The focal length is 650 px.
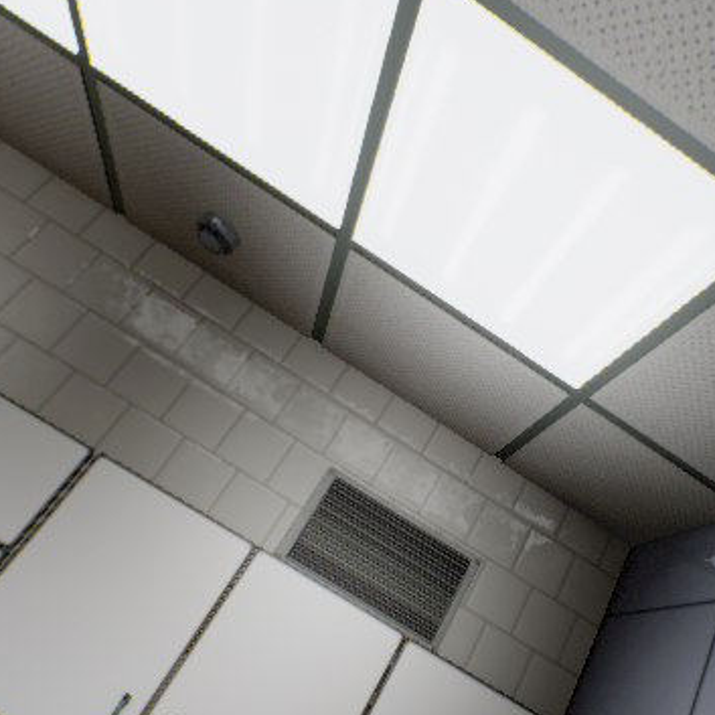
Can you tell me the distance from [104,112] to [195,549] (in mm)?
1587

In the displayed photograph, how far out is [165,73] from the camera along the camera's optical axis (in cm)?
227

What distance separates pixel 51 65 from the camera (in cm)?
258

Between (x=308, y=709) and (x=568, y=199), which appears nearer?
(x=568, y=199)

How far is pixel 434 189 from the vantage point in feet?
6.43

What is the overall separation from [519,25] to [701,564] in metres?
1.96

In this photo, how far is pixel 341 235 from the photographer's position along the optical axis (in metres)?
2.39

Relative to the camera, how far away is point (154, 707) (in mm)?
1954

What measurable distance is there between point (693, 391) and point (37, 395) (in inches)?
96.3

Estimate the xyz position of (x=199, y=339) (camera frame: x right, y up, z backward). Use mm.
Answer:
(-664, 52, -2989)

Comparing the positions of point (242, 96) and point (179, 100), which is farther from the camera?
point (179, 100)

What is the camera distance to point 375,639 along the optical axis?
2.14 meters

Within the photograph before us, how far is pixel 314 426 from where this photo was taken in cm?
290

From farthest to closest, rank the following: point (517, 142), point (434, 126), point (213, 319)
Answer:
point (213, 319), point (434, 126), point (517, 142)

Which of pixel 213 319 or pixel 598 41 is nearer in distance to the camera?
pixel 598 41

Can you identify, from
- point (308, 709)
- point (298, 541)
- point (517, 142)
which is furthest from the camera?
point (298, 541)

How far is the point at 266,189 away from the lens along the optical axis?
2.44 metres

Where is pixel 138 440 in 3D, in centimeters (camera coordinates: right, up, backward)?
(-86, -36, -275)

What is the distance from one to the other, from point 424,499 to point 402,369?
23.1 inches

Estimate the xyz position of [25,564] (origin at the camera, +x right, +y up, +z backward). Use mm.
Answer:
(-1012, -654, -2085)

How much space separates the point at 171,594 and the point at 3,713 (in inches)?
21.3

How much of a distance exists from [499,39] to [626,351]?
3.23ft

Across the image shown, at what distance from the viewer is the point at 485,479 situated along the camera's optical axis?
2.94 metres
